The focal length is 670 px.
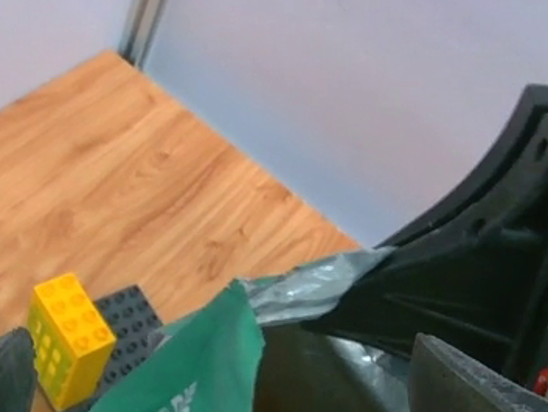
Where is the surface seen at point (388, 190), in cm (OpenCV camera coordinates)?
(13.3, -1.6, 80.3)

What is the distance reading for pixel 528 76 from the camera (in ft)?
2.185

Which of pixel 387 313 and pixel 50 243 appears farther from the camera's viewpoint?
pixel 50 243

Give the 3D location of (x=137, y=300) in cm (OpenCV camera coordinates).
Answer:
(-12.8, 8.9, 61.5)

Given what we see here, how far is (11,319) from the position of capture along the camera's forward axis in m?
0.560

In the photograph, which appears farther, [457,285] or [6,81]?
[6,81]

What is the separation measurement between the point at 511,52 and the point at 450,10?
0.070m

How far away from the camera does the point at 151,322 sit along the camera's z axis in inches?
23.81

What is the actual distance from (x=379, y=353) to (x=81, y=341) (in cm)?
25.5

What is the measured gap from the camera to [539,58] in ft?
2.141

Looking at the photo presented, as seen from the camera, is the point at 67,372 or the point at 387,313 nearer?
the point at 387,313

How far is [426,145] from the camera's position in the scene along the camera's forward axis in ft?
2.467

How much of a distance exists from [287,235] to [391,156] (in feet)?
0.486

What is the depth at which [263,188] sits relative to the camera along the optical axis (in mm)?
793

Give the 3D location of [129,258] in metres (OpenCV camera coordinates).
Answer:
(-0.143, 0.053, 0.652)

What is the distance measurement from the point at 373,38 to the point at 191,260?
11.67 inches

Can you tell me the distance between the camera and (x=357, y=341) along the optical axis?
266mm

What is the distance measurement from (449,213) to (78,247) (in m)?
0.462

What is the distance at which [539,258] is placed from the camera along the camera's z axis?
224 millimetres

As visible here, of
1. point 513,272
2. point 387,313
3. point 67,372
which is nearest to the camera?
point 513,272

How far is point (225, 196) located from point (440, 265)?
53.6 centimetres

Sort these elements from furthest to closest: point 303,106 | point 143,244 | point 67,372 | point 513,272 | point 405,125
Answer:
point 303,106
point 405,125
point 143,244
point 67,372
point 513,272

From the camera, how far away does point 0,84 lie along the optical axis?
0.674 m
